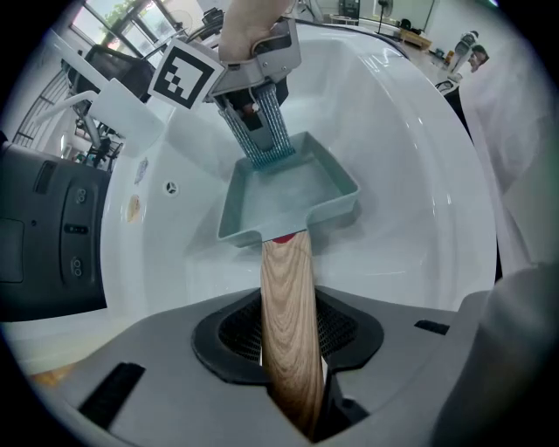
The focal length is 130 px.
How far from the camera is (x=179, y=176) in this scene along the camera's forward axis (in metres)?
0.169

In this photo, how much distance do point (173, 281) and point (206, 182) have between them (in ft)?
0.586

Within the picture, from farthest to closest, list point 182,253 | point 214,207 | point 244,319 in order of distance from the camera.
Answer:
point 214,207
point 182,253
point 244,319

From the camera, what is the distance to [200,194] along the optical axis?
0.689ft

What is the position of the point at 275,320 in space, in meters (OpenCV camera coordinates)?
(-0.005, 0.072, 0.084)

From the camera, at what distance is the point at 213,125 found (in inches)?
9.30

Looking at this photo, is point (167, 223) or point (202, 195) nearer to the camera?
point (167, 223)

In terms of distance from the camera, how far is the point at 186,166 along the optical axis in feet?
0.591

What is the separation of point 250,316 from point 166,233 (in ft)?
0.530

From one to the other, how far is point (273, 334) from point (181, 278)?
0.154m

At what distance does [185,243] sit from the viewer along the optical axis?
0.174 metres

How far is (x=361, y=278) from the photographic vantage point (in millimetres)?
113

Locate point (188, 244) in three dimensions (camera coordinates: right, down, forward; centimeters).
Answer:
(-14.4, 3.4, 17.7)

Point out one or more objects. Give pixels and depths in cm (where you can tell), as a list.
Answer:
- scrubber (261, 134): 16.2 cm
- pan (287, 196)

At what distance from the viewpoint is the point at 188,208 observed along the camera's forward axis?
0.610ft

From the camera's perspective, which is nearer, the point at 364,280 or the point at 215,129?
the point at 364,280

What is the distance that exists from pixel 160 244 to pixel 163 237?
0.012 metres

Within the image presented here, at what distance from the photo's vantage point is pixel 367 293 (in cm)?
10.4
